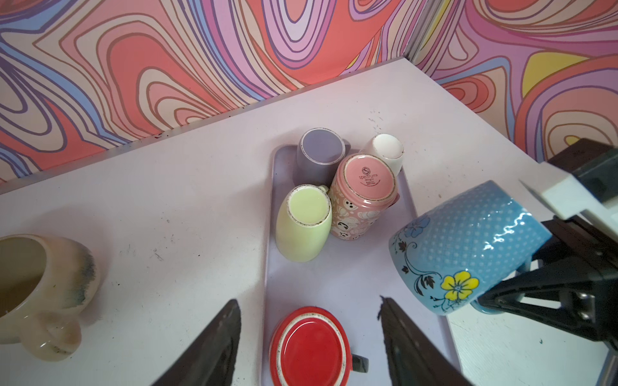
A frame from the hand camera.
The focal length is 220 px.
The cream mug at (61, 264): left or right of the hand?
left
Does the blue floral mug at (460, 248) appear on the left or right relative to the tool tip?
right
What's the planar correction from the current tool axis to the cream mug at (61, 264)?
26.0 centimetres to the left / 8.0 centimetres down
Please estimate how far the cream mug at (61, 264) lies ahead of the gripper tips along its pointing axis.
around 11.2 centimetres
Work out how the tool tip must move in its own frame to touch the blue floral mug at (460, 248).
12.2 centimetres to the right / 3.0 centimetres down / 7.3 centimetres forward
